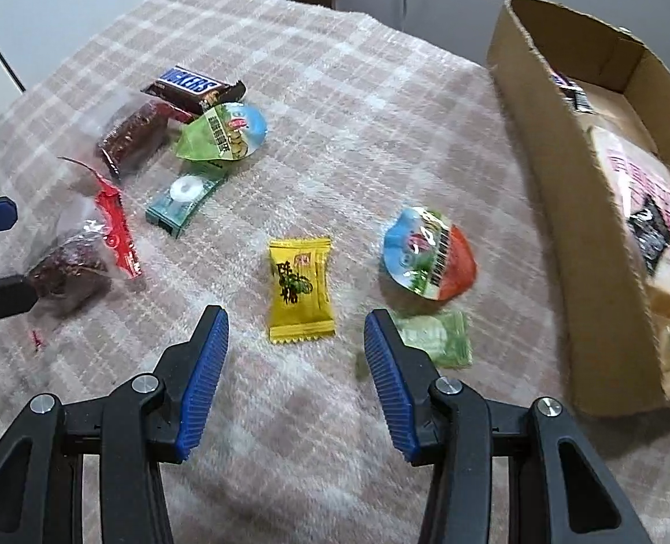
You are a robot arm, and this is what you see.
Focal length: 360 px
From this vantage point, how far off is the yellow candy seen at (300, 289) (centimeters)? 14.5
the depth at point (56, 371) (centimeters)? 13.0
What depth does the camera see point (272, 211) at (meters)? 0.168
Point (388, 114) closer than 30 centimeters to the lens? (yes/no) yes
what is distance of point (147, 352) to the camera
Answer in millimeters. 139
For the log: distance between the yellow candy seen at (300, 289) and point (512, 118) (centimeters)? 17.3
